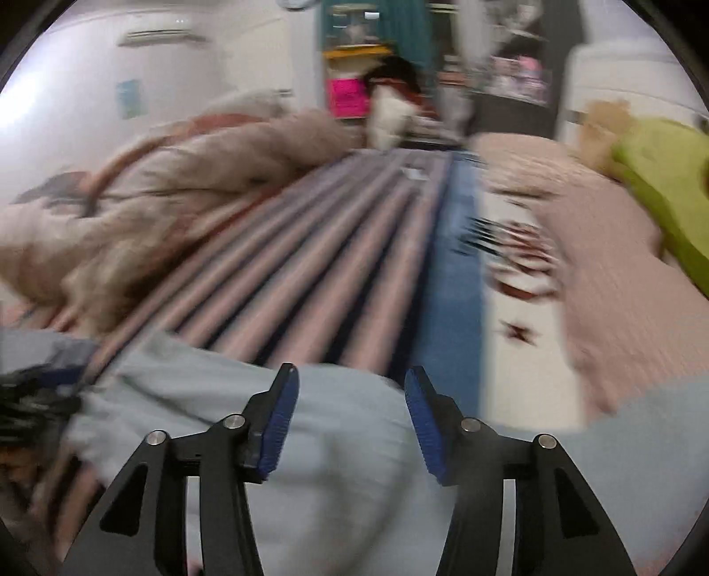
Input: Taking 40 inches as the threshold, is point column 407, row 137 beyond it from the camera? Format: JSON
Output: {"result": true}
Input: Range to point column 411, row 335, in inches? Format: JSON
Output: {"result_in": 10.2}
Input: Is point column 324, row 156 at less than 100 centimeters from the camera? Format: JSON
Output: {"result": true}
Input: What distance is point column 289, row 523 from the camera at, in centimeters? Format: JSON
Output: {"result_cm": 13.0}
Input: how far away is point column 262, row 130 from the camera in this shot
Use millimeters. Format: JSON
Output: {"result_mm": 599}
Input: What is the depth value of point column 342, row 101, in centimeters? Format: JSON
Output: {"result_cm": 205.2}
